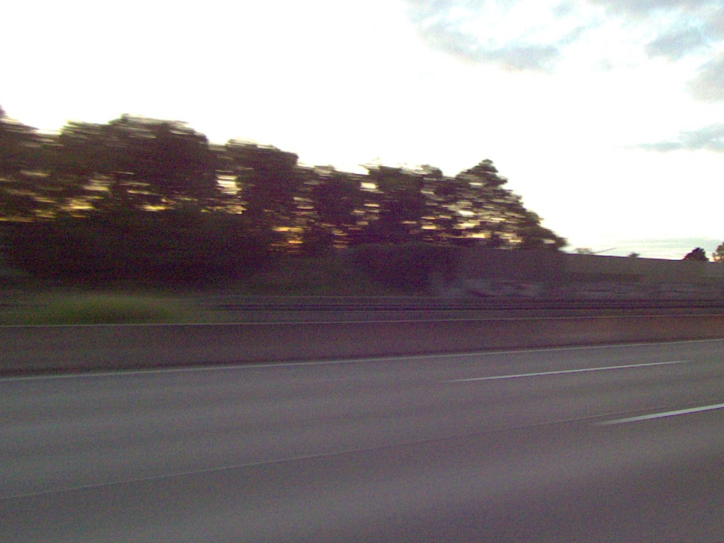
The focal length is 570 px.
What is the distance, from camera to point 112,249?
3480 cm

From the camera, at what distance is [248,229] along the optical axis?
128 feet

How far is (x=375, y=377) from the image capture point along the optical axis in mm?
10236

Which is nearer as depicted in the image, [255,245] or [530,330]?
[530,330]

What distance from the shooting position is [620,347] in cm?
1575

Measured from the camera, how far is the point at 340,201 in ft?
159

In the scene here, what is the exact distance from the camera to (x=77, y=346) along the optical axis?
11458 mm

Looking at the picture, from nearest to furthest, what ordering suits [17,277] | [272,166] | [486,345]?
[486,345] → [17,277] → [272,166]

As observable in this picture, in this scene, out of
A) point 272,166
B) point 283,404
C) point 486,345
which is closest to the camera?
point 283,404

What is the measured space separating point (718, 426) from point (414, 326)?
8.76 metres

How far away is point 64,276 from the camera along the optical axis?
34.6m

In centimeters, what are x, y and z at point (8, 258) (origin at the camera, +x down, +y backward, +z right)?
(-62, -3366, -1909)

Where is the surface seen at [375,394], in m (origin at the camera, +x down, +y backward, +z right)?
(1.76, -8.43, 0.21)

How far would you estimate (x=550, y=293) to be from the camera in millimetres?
45777

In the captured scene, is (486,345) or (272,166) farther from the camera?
(272,166)

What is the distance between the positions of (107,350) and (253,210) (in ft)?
98.9

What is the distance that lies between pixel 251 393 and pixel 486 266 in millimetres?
36150

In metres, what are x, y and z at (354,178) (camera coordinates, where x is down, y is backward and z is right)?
(-8.28, -54.24, -0.52)

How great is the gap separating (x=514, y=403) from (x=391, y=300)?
99.9 feet

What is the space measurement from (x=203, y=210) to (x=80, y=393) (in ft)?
97.9

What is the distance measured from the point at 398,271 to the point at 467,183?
15.8 m

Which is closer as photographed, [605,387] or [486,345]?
[605,387]

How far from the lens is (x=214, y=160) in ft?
133
